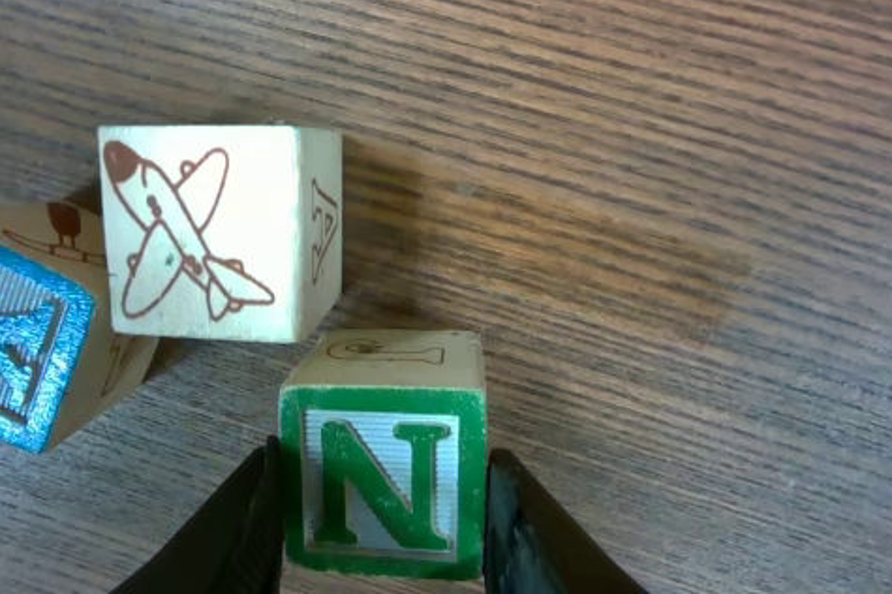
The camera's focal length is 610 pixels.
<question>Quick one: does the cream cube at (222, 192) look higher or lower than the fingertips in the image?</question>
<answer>In the image, the cream cube at (222, 192) appears higher than the fingertips.</answer>
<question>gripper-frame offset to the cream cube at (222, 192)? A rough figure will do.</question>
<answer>Shift 0.02 m left, 0.04 m up and 0.01 m forward.</answer>
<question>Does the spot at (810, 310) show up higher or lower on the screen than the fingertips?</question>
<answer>In the picture, the spot at (810, 310) appears higher than the fingertips.</answer>
